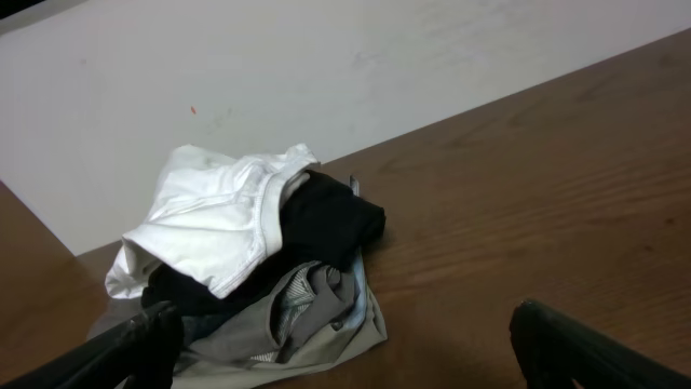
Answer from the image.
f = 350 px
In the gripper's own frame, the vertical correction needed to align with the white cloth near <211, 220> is 7 cm down.
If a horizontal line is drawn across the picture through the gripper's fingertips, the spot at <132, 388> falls below it.
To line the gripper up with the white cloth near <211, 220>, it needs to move 11 cm left.
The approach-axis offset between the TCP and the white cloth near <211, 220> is 18 cm.
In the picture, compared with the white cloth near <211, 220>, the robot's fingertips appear lower.
